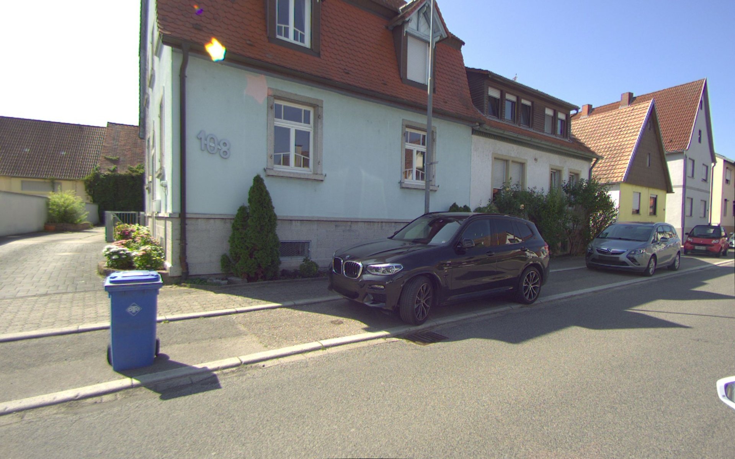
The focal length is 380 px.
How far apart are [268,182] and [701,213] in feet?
123

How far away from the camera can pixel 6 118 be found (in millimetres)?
35534

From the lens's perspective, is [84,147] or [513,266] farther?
[84,147]

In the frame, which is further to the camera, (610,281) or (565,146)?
(565,146)

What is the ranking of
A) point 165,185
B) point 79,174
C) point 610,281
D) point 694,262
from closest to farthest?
point 165,185 → point 610,281 → point 694,262 → point 79,174

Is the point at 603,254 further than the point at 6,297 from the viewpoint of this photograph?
Yes

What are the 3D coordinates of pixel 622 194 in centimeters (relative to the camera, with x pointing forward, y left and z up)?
(2091, -1400, 201)

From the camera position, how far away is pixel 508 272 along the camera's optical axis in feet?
22.5

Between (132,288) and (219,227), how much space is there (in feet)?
15.0

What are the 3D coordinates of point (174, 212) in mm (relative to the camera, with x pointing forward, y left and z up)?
(7556, 3931, 392)

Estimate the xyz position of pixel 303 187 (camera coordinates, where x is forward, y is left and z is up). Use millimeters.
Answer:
(9277, 1638, 1058)

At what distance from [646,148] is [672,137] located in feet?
23.3

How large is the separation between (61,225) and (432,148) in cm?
2277

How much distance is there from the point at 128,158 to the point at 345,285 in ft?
132

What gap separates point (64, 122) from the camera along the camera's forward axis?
123ft

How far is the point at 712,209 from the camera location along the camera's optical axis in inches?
1365

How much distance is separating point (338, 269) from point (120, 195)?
37986mm

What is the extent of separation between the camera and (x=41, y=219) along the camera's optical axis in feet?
70.9

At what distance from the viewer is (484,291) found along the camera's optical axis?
6729 mm

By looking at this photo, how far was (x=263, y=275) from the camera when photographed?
8.10 meters

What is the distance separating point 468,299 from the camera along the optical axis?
7130mm

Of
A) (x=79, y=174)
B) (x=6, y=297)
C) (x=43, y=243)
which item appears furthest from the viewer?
(x=79, y=174)

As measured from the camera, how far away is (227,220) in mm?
8128
